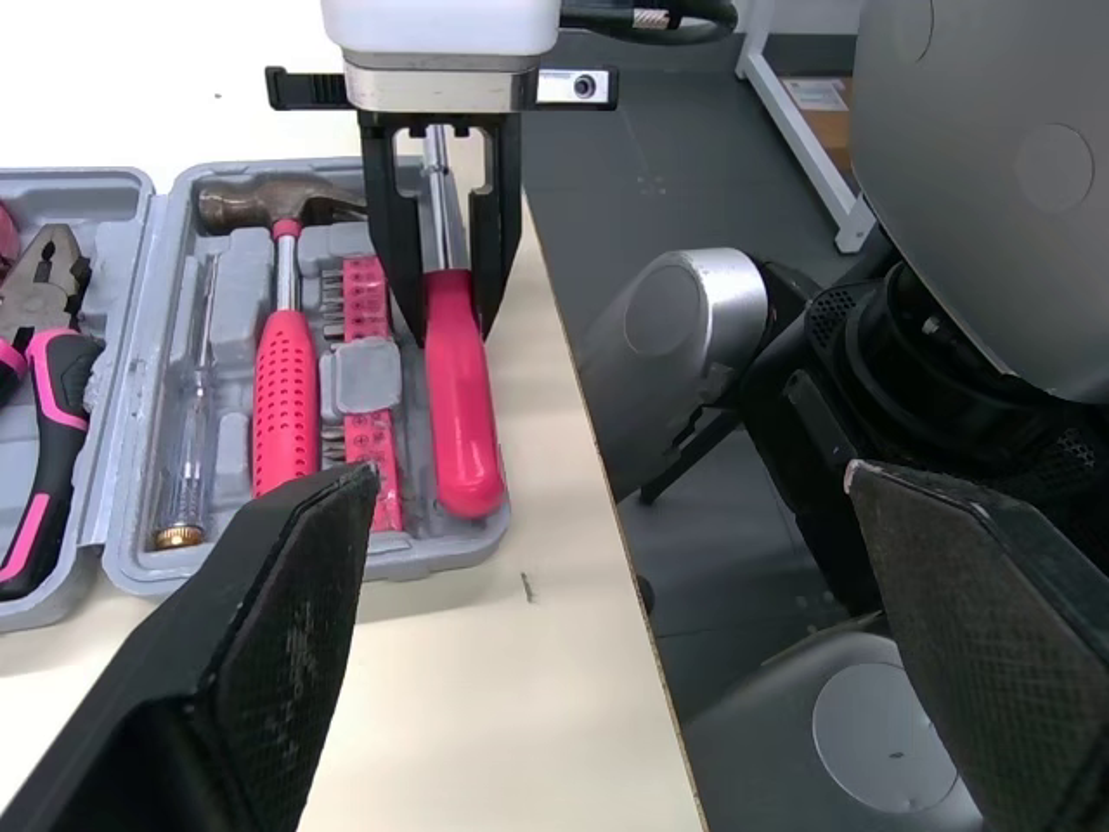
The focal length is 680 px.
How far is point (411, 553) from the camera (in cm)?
20.5
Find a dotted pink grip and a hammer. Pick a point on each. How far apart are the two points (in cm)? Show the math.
Dotted pink grip: at (286, 377), depth: about 23.6 cm
Hammer: at (283, 203), depth: about 28.7 cm
Difference in the image plane: about 8.0 cm
Depth difference = 28.7 - 23.6 = 5.1 cm
Straight-line distance = sqrt(difference in the image plane^2 + depth difference^2) = sqrt(8.0^2 + 5.1^2) = 9.5 cm
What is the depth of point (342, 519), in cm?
8.5
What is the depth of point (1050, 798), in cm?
6.3
